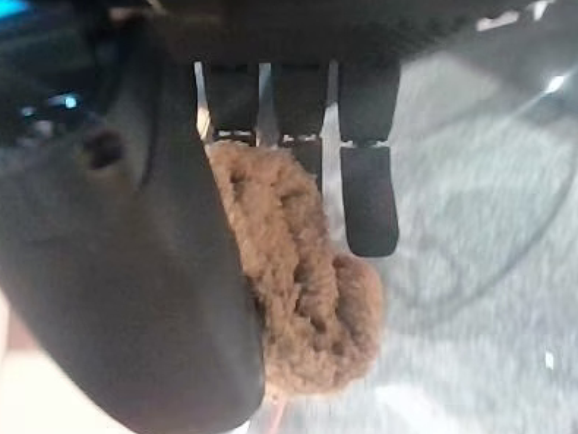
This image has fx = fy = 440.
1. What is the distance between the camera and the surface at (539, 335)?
42.7 cm
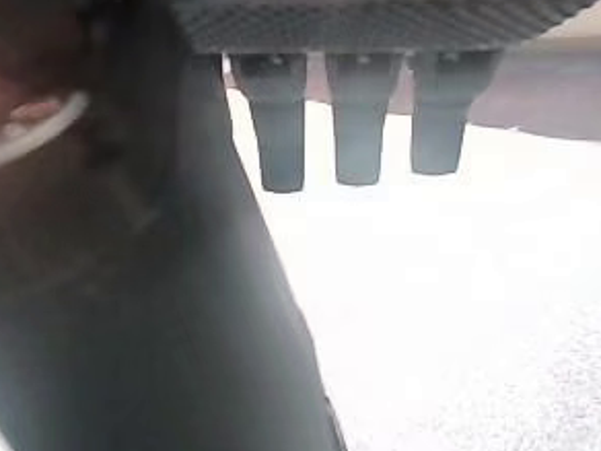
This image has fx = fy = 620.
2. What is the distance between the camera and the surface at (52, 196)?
5.7 cm
